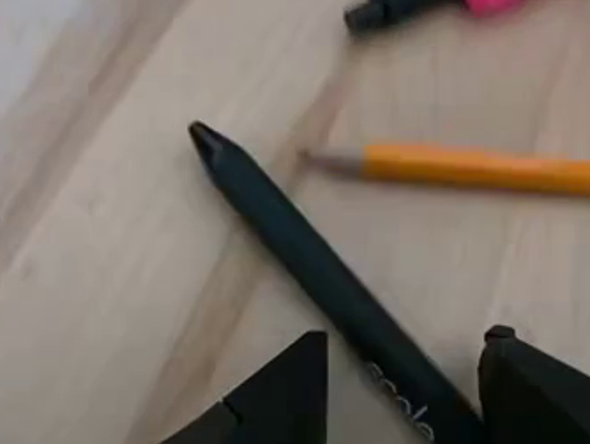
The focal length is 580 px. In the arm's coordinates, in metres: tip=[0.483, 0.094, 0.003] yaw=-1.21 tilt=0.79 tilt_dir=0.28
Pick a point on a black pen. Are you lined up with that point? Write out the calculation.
Black pen: pixel (308, 278)
Spot straight below the gripper: (399, 353)
Error right in the picture ≈ -0.018 m
Error up in the picture ≈ 0.015 m
Picture right, in the arm's axes = (cos(yaw), sin(yaw)) = (cos(-1.21), sin(-1.21)) = (0.353, -0.936)
Picture up, in the arm's axes = (-sin(yaw), cos(yaw)) = (0.936, 0.353)
Move = error right × picture right + error up × picture up = -0.018 × (0.353, -0.936) + 0.015 × (0.936, 0.353) = (0.008, 0.022) m
Goal = tip + move = (0.483, 0.094) + (0.008, 0.022) = (0.491, 0.116) m
Distance to move = √(0.008² + 0.022²) = 0.023 m
Lined up (within 0.02 m)? 0.023 ≥ 0.02, so no
